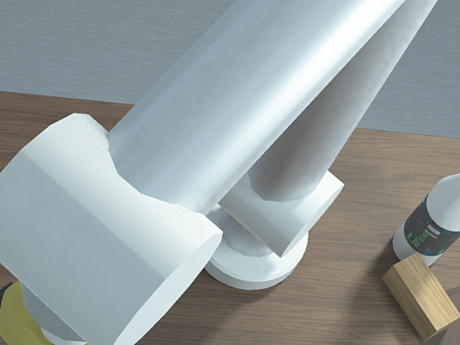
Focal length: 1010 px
Looking through the camera, the block near (421, 296) is about 119.3 cm away.
Between the spot at (267, 270) and the spot at (181, 124), the one closer to the camera is the spot at (181, 124).
Seen from the camera, the spot at (152, 83) lies at a depth of 225.8 cm.
